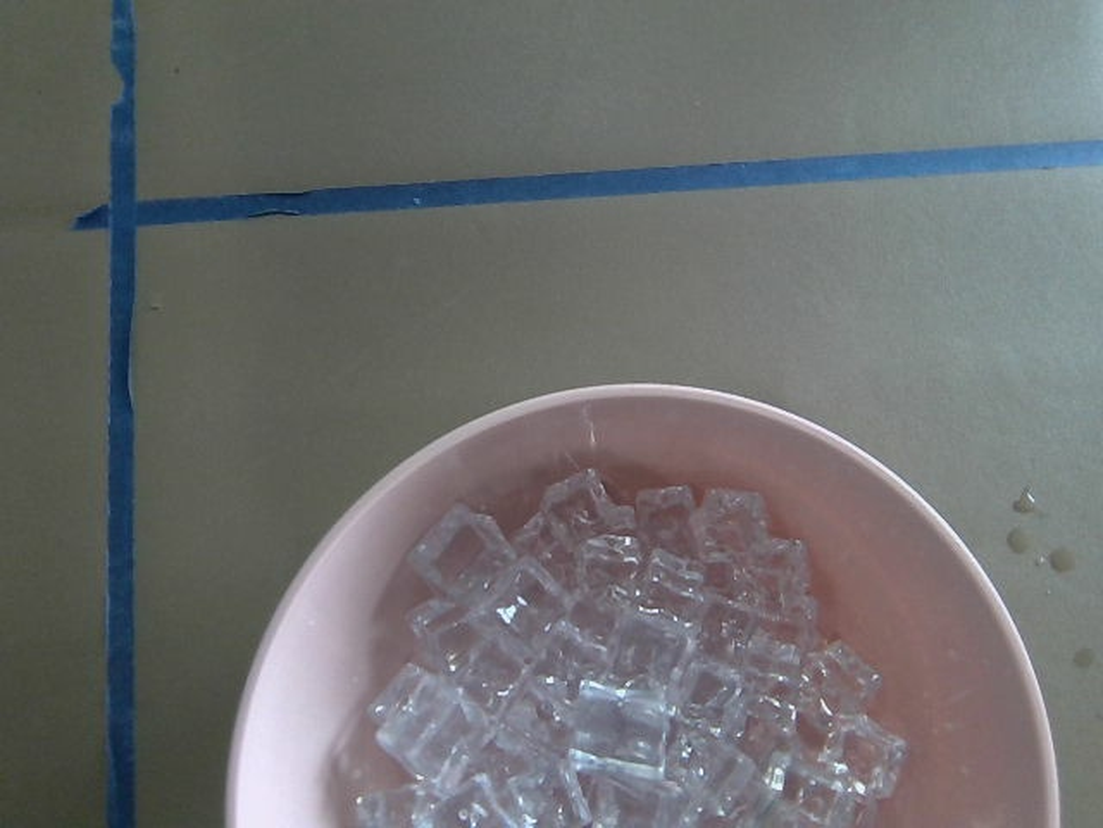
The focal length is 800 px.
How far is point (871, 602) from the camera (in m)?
0.246
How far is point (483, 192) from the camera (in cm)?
31.4
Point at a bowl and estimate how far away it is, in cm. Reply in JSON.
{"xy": [902, 590], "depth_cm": 22.9}
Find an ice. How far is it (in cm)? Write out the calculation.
Location: (461, 552)
Edge pixels: (432, 585), (494, 523)
Apparent span = sqrt((494 - 432)**2 + (585 - 523)**2) = 88 px
Real span ~ 2.8 cm
Distance from the camera = focal length * real span / apparent span = 800 * 2.8 / 88 = 25.5 cm
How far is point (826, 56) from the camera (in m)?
0.321
